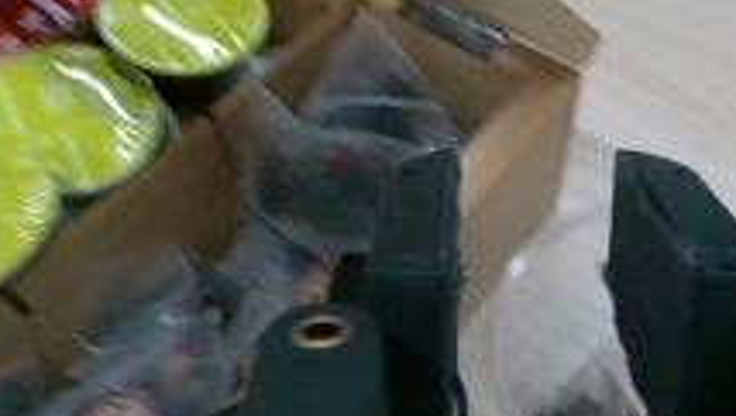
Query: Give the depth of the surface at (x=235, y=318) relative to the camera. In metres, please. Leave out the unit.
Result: 0.227
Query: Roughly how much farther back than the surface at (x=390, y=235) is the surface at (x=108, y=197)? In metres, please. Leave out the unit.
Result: 0.132
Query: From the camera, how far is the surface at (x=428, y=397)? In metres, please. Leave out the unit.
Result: 0.076
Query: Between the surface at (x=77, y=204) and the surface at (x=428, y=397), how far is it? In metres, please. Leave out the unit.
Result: 0.180
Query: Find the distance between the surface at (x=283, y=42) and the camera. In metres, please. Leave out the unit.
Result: 0.300
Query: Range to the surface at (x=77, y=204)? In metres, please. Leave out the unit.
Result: 0.231
